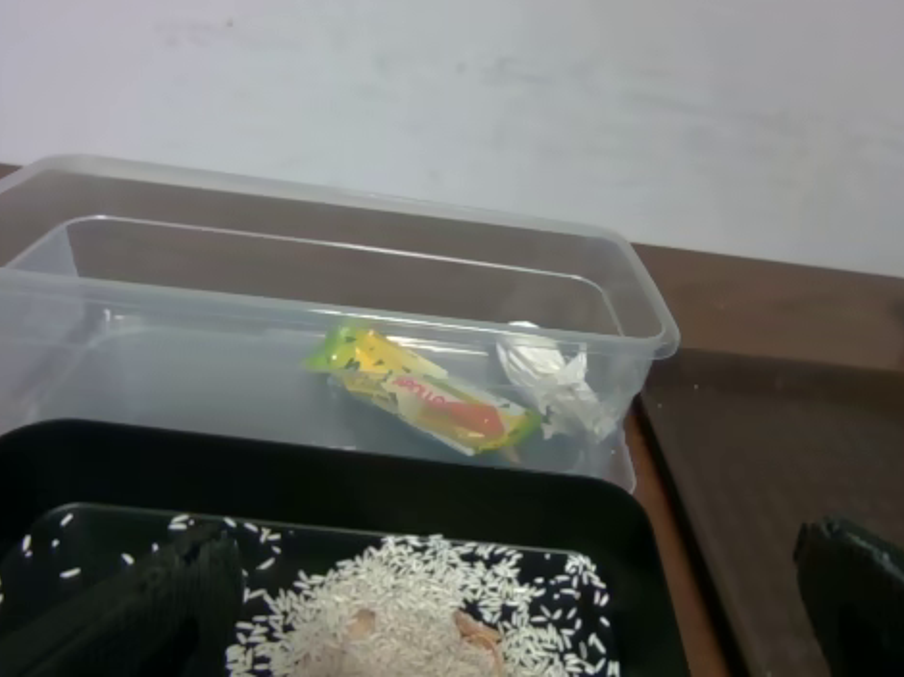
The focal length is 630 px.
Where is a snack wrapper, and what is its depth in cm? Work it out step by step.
Position in the image: (481, 424)
Edges: (323, 343), (518, 442)
Size in the image = √((518 − 323)² + (442 − 343)²) = 219 px
Actual size ≈ 10.3 cm
Depth = focal length × actual size / size in the image = 630 × 10.3 / 219 = 29.6 cm
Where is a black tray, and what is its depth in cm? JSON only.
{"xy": [79, 466], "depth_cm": 26.0}
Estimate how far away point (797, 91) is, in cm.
57.7
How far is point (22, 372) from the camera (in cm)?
25.4
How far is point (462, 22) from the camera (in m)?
0.52
